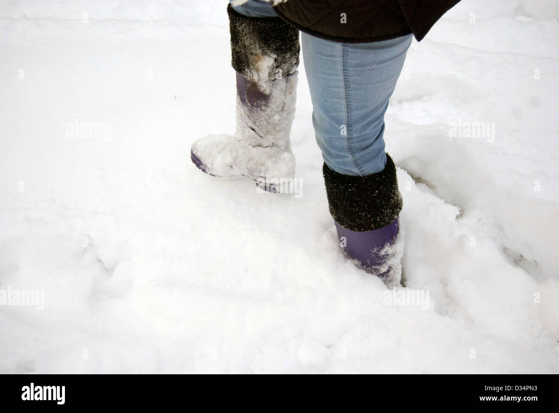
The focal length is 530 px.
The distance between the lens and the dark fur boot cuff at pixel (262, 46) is 1046 mm.
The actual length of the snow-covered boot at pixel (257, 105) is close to 349 mm.
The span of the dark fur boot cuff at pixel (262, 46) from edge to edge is 160 mm.
